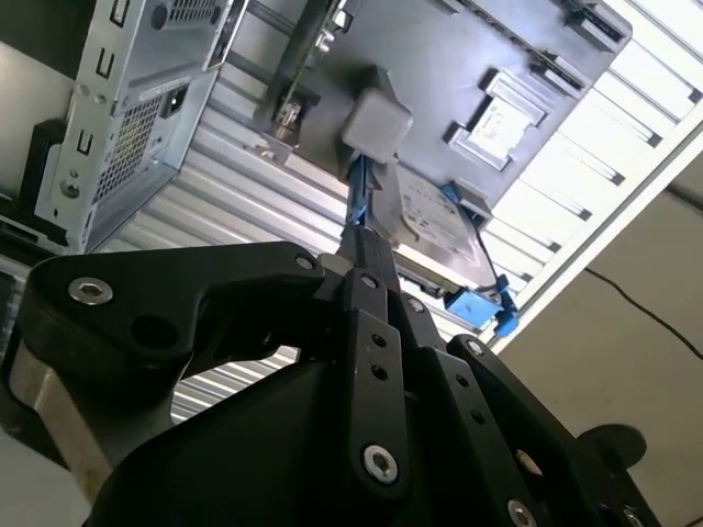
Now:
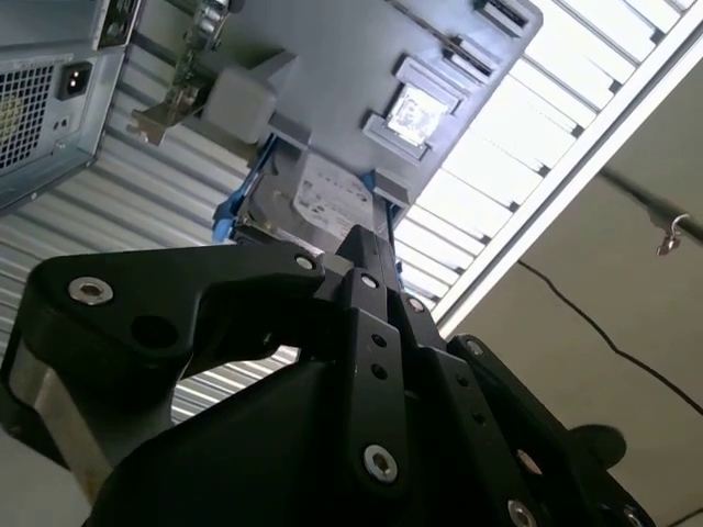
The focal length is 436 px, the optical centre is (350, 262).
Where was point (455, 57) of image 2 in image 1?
[548, 72]
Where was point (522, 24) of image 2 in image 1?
[617, 39]
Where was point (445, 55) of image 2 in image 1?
[533, 70]
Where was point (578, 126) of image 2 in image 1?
[655, 136]
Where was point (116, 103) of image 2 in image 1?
[205, 120]
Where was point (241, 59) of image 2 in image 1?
[332, 75]
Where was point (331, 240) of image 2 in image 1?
[444, 254]
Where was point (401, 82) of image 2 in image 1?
[489, 97]
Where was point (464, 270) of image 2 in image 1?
[531, 277]
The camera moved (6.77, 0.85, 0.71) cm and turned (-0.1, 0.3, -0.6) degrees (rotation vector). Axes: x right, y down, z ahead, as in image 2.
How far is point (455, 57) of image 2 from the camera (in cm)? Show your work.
In image 1: (548, 72)
Lens distortion: small
Without the rotation = (548, 72) rotated by (0.1, -0.3, 0.6) degrees = (547, 74)
Disparity in x = 547 - 455 = 92 px
Pixels from centre = 547 - 350 = 197 px
Depth = (focal length × move right - pixels from centre × move ahead) / disparity = (436 × 6.77 - 197 × 0.71) / 92 = (2951.72 - 139.87) / 92 = 2811.85 / 92 = 30.6 cm
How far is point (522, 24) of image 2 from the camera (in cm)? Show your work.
In image 1: (617, 39)
Lens distortion: small
Without the rotation = (617, 39) rotated by (0.1, -0.3, 0.6) degrees = (616, 42)
Disparity in x = 616 - 522 = 94 px
Pixels from centre = 616 - 350 = 266 px
Depth = (focal length × move right - pixels from centre × move ahead) / disparity = (436 × 6.77 - 266 × 0.71) / 94 = (2951.72 - 188.86) / 94 = 2762.86 / 94 = 29.4 cm
